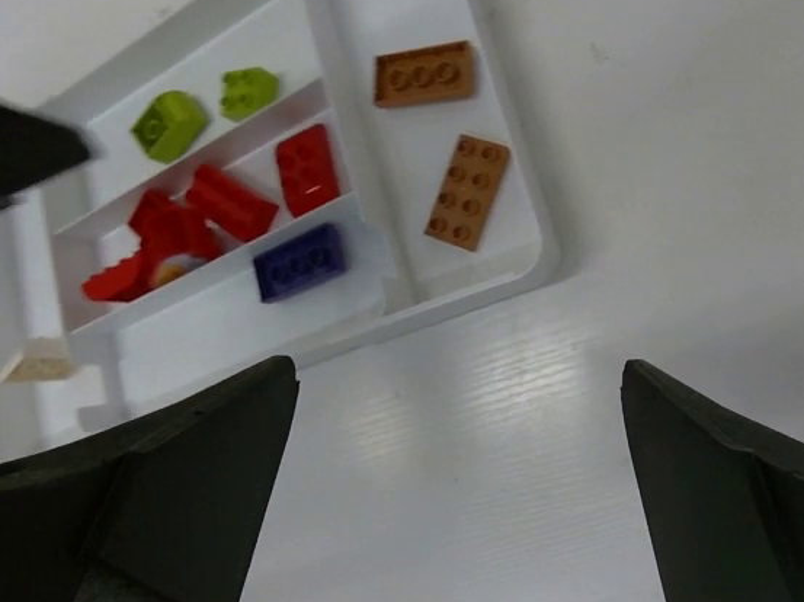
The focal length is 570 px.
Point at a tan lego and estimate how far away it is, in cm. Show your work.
Pixel: (476, 169)
Opposite edges: (449, 243), (487, 141)
Size in pixels = sqrt((487 - 449)^2 + (243 - 141)^2) = 109 px
Actual size: about 6.2 cm
Distance from the camera = focal length * actual size / size in pixels = 570 * 6.2 / 109 = 32.4 cm
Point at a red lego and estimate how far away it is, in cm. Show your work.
Pixel: (306, 157)
Opposite edges: (281, 176), (333, 164)
Size in pixels = sqrt((333 - 281)^2 + (176 - 164)^2) = 53 px
Actual size: about 3.5 cm
Distance from the camera = focal length * actual size / size in pixels = 570 * 3.5 / 53 = 37.6 cm
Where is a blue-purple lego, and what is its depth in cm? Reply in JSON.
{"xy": [308, 261], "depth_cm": 36.2}
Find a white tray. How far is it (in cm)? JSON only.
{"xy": [311, 19], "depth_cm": 35.1}
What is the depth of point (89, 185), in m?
0.461
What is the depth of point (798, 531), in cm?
6.8
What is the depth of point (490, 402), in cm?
32.7
